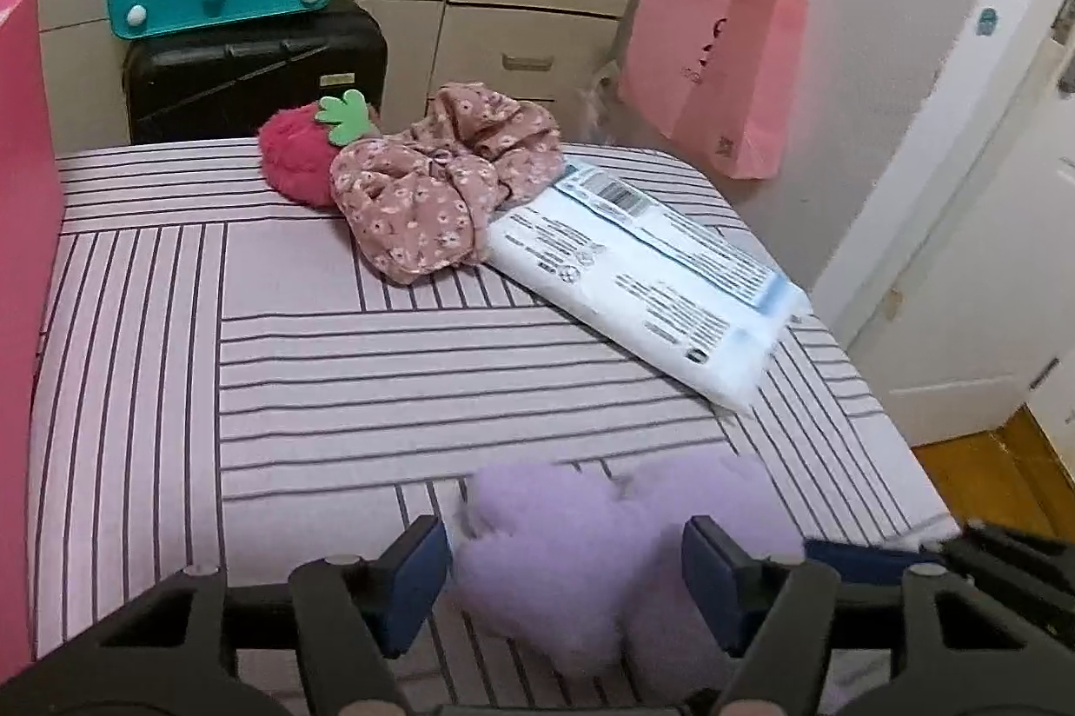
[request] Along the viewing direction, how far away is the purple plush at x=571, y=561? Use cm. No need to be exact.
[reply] The camera is 15cm from the purple plush at x=571, y=561.
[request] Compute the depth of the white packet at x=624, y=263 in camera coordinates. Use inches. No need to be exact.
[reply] The depth is 11in.
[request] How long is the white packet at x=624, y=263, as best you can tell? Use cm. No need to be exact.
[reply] It's 12cm long.
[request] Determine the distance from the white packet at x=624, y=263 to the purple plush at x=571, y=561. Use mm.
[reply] Roughly 149mm in a straight line.
